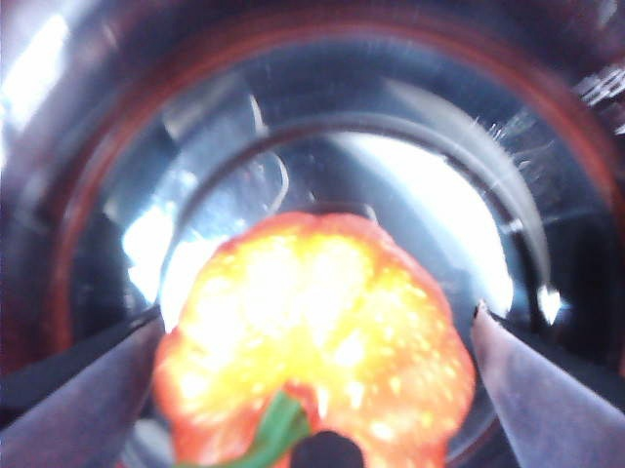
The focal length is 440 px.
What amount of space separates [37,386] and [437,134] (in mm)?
135

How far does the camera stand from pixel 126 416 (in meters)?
0.09

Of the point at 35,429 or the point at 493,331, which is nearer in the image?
the point at 35,429

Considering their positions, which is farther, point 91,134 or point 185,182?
point 185,182

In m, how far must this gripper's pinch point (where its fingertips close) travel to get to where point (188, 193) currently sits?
0.06

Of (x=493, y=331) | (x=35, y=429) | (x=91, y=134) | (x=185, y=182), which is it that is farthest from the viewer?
(x=185, y=182)

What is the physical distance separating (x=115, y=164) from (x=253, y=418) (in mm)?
95

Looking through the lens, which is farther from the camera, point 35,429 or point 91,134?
point 91,134

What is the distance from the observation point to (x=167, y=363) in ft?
0.30

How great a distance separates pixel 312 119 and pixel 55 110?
3.03 inches

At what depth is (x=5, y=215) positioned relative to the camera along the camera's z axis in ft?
0.38

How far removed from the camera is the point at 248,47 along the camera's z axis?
5.34 inches

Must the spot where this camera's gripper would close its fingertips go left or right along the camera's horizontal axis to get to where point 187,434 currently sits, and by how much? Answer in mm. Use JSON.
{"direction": "left", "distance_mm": 26}

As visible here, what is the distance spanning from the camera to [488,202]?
0.16 m

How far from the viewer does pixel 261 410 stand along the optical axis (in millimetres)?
87

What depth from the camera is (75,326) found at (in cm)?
13.9

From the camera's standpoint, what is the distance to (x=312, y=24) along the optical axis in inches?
5.22

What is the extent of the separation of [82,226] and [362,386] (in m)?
0.10

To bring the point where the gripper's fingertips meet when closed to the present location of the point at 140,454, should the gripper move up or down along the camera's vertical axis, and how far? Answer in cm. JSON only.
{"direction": "down", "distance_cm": 2.3}

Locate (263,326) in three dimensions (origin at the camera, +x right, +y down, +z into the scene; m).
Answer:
(-0.012, 0.019, 0.090)

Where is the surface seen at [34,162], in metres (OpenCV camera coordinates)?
(-0.078, -0.019, 0.120)

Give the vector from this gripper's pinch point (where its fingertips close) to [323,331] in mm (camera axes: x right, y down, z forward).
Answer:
(1, -6, -45)

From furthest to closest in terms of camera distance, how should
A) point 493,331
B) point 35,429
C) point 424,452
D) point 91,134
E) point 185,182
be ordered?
point 185,182
point 91,134
point 493,331
point 424,452
point 35,429

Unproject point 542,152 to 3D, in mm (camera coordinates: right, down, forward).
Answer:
(73, -26, 145)

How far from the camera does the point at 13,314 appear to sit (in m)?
0.12

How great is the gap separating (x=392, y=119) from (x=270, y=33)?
1.94 inches
